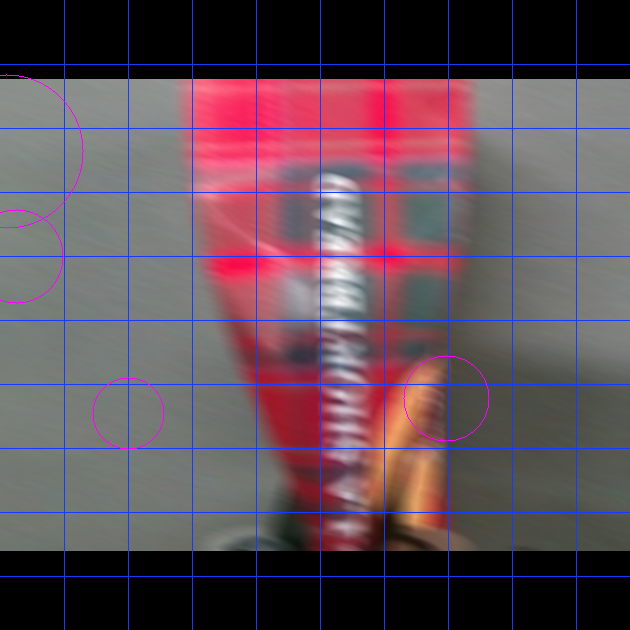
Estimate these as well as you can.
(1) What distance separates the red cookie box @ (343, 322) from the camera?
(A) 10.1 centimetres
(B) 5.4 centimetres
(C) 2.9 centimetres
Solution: (A)
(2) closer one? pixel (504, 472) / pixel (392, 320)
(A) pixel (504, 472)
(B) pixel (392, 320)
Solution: (B)
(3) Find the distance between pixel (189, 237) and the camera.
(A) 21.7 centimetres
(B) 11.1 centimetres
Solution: (A)
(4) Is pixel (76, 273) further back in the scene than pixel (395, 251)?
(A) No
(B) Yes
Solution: (B)
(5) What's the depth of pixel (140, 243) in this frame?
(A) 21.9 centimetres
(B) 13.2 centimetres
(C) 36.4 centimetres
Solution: (A)
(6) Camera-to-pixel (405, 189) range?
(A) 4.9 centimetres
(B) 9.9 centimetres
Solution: (B)
